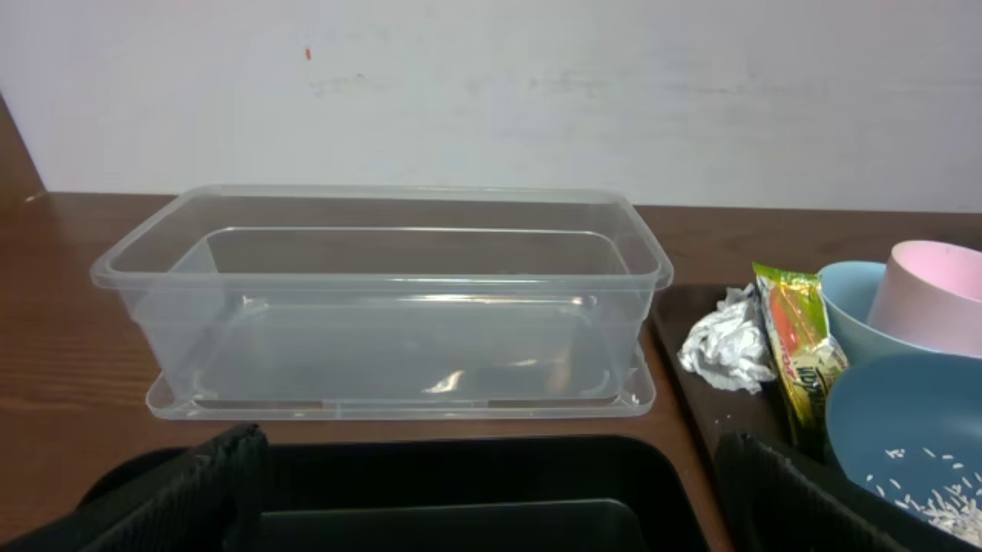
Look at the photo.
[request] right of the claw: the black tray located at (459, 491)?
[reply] no
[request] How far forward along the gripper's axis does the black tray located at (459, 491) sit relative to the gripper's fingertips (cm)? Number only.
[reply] 11.5
